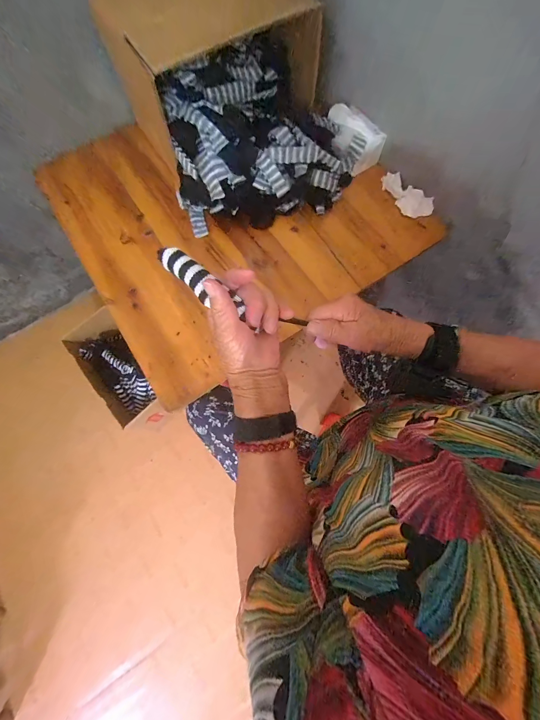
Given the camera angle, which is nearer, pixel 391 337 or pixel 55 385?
pixel 391 337

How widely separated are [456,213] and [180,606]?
126.2 centimetres

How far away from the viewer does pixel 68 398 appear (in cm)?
94.6

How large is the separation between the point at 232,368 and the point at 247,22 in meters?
0.872

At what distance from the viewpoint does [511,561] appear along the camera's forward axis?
0.431 feet

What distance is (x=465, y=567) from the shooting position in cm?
13.9

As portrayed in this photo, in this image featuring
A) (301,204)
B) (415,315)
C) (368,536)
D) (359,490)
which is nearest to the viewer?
(368,536)

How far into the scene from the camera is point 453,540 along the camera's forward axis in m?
0.153

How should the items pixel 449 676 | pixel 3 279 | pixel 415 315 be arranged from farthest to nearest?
1. pixel 3 279
2. pixel 415 315
3. pixel 449 676

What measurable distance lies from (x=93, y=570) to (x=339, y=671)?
1083 mm

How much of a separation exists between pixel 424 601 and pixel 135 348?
57.3 cm

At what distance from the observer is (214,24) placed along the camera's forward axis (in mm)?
683

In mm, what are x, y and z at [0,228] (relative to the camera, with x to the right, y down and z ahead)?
(-765, -373, 807)

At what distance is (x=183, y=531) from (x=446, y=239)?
109.2 cm

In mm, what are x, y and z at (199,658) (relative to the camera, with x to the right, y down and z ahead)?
(-197, 832, 791)

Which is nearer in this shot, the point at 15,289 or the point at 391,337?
the point at 391,337

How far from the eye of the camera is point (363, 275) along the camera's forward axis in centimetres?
63.9

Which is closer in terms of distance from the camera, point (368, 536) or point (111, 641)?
point (368, 536)

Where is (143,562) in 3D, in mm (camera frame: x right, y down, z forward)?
(-397, 636, 891)

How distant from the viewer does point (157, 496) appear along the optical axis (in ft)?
3.094

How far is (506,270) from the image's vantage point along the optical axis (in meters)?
0.600

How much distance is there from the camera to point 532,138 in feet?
1.475

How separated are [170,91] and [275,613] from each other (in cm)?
80.8
